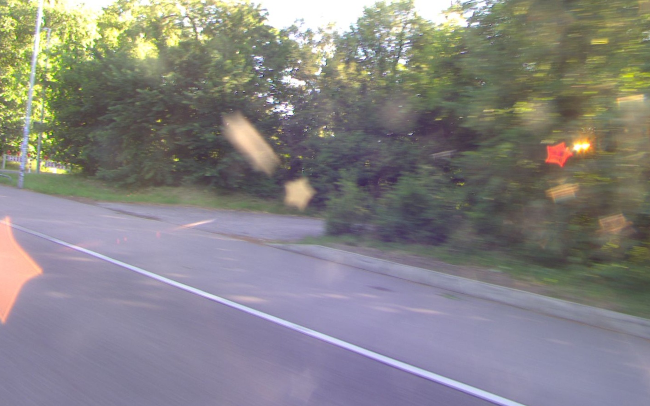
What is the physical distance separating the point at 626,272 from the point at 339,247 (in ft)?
20.4

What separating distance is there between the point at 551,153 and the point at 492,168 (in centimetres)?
162

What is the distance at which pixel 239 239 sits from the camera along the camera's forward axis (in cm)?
1292

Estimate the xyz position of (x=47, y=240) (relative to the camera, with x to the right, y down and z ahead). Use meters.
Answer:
(-5.16, 0.67, 8.76)

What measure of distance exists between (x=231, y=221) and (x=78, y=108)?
537 inches

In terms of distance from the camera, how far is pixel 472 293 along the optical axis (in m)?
8.74

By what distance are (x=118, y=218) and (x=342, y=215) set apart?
23.0 ft

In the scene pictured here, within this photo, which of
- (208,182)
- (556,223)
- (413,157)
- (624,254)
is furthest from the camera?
(208,182)

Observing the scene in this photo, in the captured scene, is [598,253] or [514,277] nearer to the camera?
[514,277]

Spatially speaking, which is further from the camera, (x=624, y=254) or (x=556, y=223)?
(x=556, y=223)

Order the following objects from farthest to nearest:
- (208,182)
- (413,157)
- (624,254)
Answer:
(208,182), (413,157), (624,254)

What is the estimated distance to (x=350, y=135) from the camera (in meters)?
22.7

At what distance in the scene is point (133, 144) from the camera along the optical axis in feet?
78.6

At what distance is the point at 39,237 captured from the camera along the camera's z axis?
8816 mm

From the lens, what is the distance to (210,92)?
20.4 meters

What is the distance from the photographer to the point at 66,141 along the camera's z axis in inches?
1035

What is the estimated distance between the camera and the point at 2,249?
7401mm

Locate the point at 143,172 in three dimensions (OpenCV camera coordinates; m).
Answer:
(-8.86, -1.43, 22.78)

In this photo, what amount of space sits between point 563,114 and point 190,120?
17755 mm

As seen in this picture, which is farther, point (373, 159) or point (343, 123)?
point (343, 123)

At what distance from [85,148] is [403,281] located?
2321 centimetres

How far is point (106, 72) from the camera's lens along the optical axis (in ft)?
80.6

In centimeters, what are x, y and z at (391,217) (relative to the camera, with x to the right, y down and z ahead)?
(170, 35, 1151)
